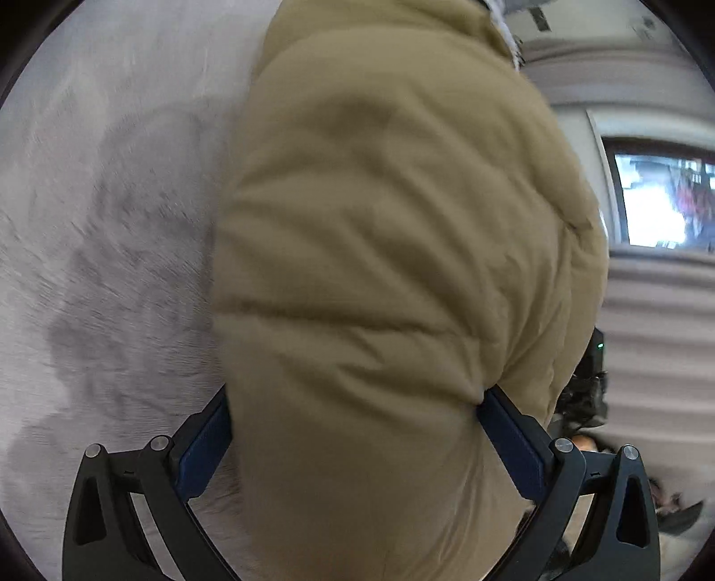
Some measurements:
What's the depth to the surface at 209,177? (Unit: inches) Around 3.0 inches.
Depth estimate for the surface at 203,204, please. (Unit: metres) Around 0.076 metres.
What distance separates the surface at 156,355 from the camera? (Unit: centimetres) Around 6.7 centimetres.
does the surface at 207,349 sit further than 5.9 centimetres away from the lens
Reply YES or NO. YES.
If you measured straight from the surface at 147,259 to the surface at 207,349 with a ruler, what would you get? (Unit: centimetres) Around 3.5 centimetres.
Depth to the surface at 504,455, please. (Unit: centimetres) Around 7.5 centimetres.
